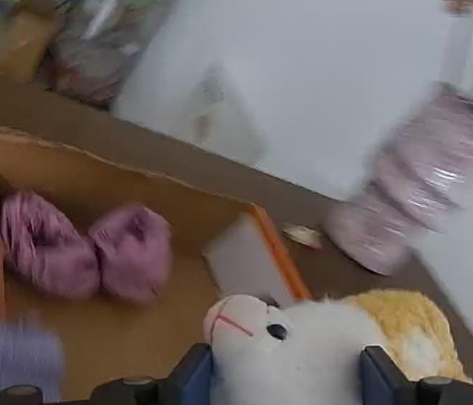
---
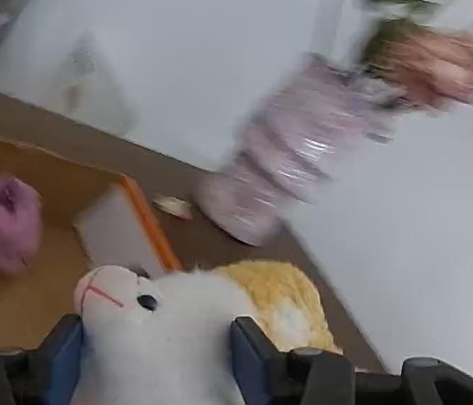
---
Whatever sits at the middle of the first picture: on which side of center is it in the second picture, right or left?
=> Left.
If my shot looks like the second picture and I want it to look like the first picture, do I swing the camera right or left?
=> Left.
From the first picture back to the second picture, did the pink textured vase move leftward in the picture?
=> Yes.
